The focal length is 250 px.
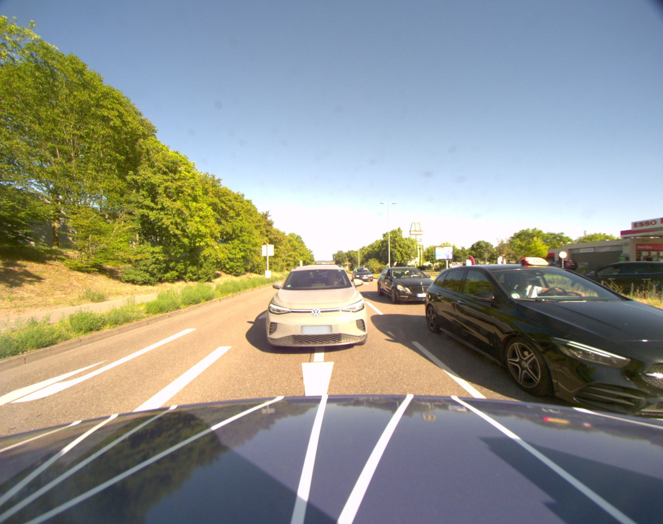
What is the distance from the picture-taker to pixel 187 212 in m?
14.7

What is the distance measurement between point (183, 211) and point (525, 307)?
624 inches

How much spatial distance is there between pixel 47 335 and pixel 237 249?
2351 cm

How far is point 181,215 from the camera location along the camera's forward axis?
14734 millimetres

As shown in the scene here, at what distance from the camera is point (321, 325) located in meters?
4.13

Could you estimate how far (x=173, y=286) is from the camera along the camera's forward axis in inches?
673

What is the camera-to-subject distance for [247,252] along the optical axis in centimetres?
3014

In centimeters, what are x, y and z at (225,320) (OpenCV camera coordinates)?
(-362, 199, 840)

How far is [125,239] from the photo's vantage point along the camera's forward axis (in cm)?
1621

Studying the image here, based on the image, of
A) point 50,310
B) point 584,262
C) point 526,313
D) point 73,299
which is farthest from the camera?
point 584,262

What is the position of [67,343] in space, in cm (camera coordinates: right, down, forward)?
(-582, 180, 534)

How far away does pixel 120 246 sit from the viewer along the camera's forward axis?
16074 millimetres

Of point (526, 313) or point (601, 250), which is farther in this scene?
point (601, 250)

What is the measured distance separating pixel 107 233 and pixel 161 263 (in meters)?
5.35

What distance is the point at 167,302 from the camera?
883cm

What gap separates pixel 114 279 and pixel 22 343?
36.6 feet

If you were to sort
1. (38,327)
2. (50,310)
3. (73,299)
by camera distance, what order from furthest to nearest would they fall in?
(73,299) → (50,310) → (38,327)

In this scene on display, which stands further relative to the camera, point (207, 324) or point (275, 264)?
point (275, 264)

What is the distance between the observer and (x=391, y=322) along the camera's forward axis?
7.40 metres

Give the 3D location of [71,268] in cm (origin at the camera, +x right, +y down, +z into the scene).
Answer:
(-1290, 31, 1215)

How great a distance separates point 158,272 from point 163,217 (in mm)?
3846

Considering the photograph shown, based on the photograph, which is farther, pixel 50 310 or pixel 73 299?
pixel 73 299

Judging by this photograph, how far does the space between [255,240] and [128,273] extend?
1683 centimetres
